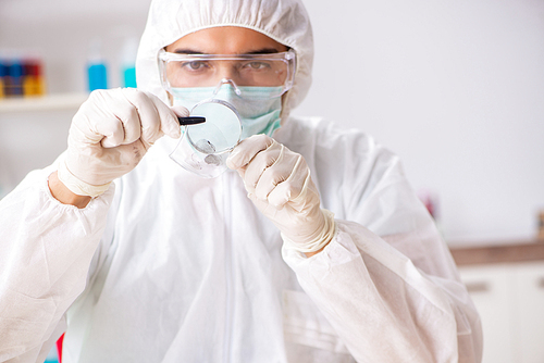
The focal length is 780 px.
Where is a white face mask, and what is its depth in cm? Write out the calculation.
Position in the image: (247, 105)
Edge pixels: (171, 89), (279, 114)
Apparent size = √((279 - 171)² + (114 - 89)²) = 111 px
Real size ≈ 13.3 cm
Distance = focal length · real size / apparent size = 780 · 13.3 / 111 = 93.5 cm
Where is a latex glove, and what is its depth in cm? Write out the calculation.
Position in the image: (113, 137)
Edge pixels: (61, 180), (159, 99)
Apparent size = √((159 - 61)² + (180 - 99)²) = 127 px
Real size ≈ 13.0 cm
Distance = focal length · real size / apparent size = 780 · 13.0 / 127 = 79.8 cm
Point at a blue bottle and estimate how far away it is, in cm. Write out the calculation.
Position in the image: (96, 67)
Edge pixels: (94, 39), (98, 88)
Apparent size = √((98 - 94)² + (88 - 39)²) = 49 px
Real size ≈ 9.8 cm
Distance = focal length · real size / apparent size = 780 · 9.8 / 49 = 156.0 cm
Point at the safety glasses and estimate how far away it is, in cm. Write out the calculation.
Position in the image: (230, 71)
Edge pixels: (160, 70), (294, 73)
Apparent size = √((294 - 160)² + (73 - 70)²) = 134 px
Real size ≈ 16.1 cm
Distance = focal length · real size / apparent size = 780 · 16.1 / 134 = 93.7 cm
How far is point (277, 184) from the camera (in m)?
0.81
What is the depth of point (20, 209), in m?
0.83
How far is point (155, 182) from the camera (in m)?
0.98
